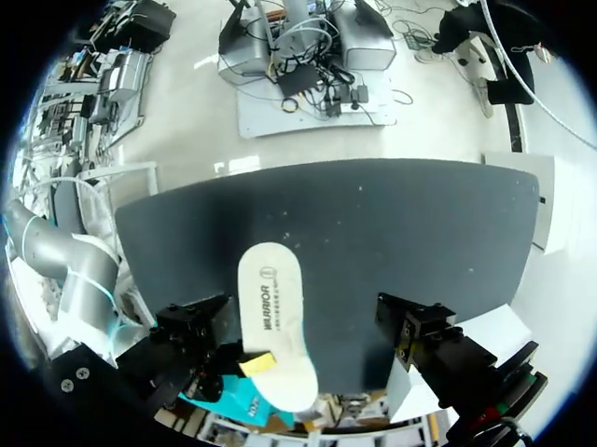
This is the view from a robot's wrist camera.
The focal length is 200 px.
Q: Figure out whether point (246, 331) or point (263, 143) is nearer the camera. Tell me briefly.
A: The closer one is point (246, 331).
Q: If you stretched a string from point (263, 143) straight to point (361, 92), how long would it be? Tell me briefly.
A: Roughly 0.575 m.
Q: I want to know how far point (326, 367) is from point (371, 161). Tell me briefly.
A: About 0.501 m apart.
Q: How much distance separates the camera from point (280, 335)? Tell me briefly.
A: 0.188 m.
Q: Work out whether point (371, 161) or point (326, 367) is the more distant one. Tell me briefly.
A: Point (326, 367) is more distant.
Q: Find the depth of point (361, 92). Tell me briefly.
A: I'd say 0.719 m.
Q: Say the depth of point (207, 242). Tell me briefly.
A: 0.357 m from the camera.
